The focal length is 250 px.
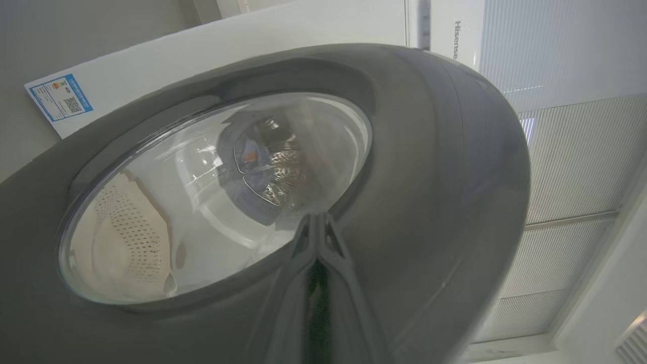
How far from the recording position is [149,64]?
0.37 metres

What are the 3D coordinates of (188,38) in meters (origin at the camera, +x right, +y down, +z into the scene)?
(-0.202, -0.205, 0.359)

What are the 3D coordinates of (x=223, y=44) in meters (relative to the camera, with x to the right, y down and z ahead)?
(-0.151, -0.198, 0.365)

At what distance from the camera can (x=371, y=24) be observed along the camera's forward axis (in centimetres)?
35.4

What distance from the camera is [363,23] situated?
35.4 cm

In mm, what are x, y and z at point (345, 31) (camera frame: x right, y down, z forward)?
(31, -212, 360)

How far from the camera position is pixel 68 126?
17.15 inches

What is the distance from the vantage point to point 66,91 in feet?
1.31

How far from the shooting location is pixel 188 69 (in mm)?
377

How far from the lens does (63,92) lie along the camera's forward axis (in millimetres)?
402

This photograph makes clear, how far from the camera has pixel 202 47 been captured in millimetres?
365

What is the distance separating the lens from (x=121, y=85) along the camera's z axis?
393 mm
